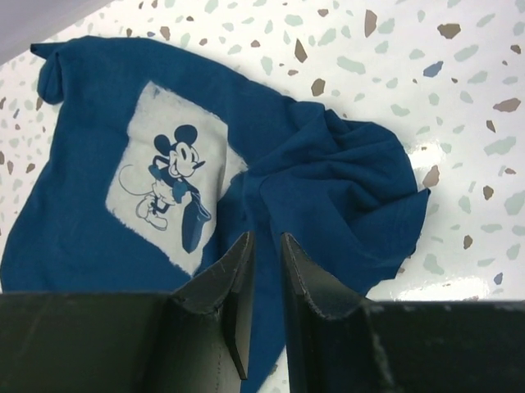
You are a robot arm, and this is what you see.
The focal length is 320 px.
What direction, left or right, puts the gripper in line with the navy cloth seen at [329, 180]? right
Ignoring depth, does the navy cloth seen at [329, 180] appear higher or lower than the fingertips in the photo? higher
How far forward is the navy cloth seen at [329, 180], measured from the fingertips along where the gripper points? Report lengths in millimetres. 128 millimetres
